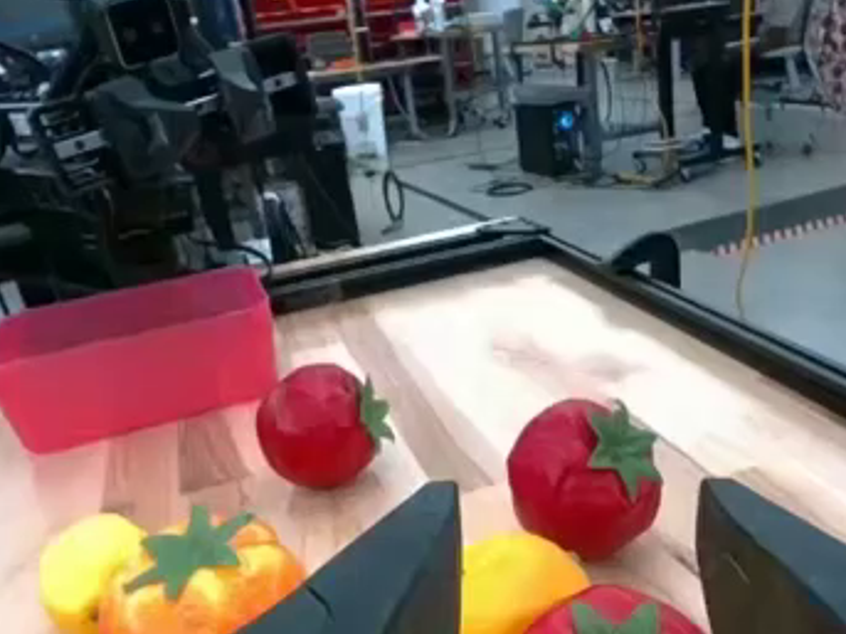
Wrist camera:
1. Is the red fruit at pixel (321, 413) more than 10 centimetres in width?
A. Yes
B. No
B
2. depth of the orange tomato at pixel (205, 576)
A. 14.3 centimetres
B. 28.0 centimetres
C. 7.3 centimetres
B
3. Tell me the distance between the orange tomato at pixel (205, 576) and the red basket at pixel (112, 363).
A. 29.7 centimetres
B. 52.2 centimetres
A
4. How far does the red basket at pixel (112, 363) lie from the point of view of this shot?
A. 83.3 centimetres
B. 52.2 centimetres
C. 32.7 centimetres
B
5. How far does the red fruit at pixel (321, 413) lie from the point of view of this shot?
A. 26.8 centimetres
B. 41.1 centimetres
B
